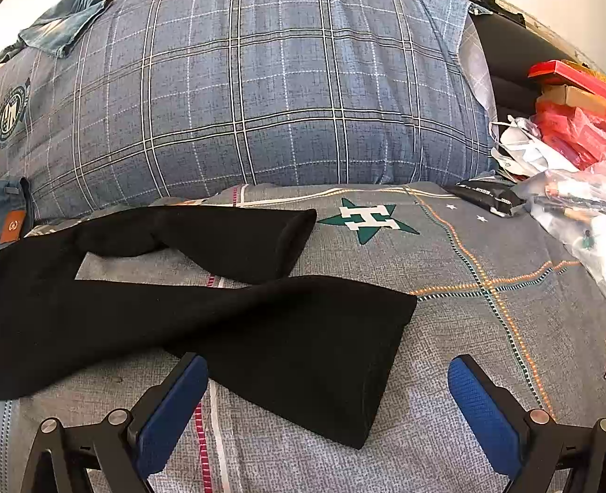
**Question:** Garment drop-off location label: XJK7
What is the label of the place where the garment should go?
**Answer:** The garment should go to the location labelled XJK7.

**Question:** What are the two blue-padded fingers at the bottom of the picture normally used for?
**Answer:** They are normally used for gripping and picking up objects.

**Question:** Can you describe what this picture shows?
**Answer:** A black piece of clothing, seemingly trousers, lies on a grey patterned fabric surface in front of a blue plaid cushioned back, with two gripper fingers at the bottom and plastic bags and other items on the right.

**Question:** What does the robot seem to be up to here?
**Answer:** It seems to be handling a black garment, perhaps to fold or straighten it.

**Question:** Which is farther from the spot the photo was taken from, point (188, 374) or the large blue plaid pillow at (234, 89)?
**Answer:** Seen from the camera, of point (188, 374) and the large blue plaid pillow at (234, 89) the further one is the large blue plaid pillow at (234, 89).

